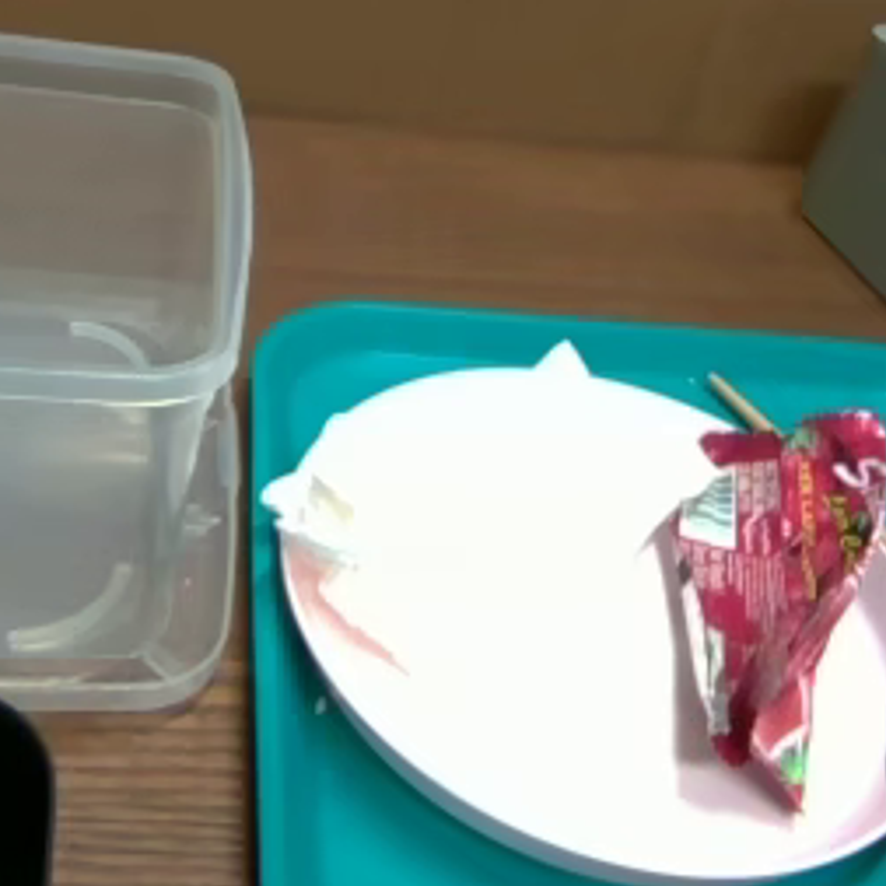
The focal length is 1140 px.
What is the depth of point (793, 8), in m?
0.626
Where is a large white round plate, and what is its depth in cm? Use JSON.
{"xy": [551, 747], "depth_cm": 28.7}
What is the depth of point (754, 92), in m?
0.651
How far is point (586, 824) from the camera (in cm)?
26.9
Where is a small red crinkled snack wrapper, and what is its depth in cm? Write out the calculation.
Position in the image: (779, 530)
Endpoints: (682, 565), (843, 613)
Apparent span = sqrt((843 - 682)^2 + (613 - 565)^2) = 168 px
True span: about 4.5 cm
Distance = focal length * true span / apparent span = 1140 * 4.5 / 168 = 30.5 cm
